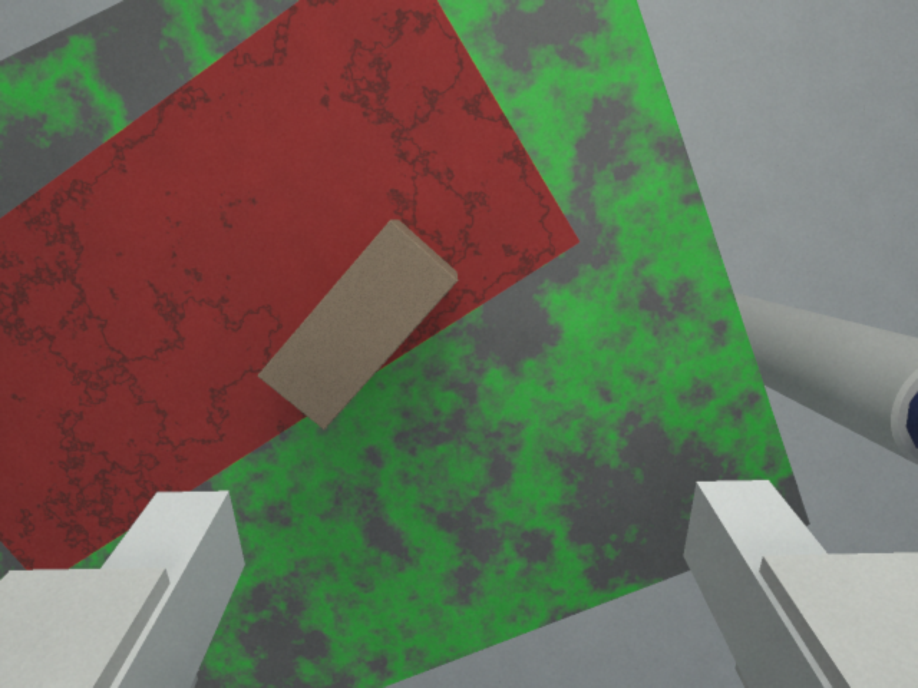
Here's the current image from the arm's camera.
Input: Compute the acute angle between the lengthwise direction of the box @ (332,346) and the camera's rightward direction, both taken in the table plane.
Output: 48°.
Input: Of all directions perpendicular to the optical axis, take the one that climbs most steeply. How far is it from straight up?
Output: 78°.
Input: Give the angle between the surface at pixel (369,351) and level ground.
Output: 0°.
